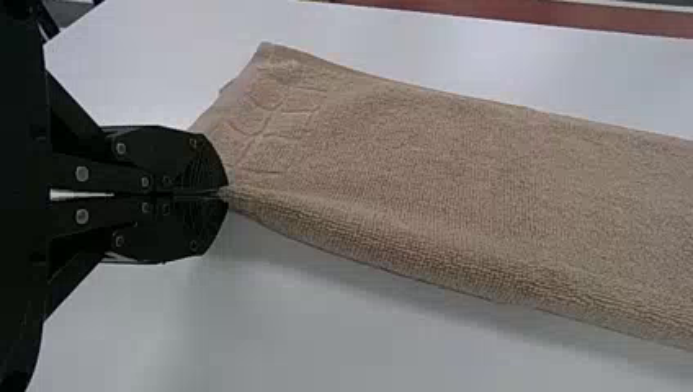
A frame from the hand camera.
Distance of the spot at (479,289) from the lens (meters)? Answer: Its depth is about 0.178 m.
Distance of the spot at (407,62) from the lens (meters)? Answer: Its depth is about 0.316 m.
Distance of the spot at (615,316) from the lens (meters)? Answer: Its depth is about 0.170 m.
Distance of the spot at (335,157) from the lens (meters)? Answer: Its depth is about 0.230 m.
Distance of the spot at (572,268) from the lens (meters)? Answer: Its depth is about 0.183 m.
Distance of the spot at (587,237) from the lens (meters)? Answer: Its depth is about 0.198 m.
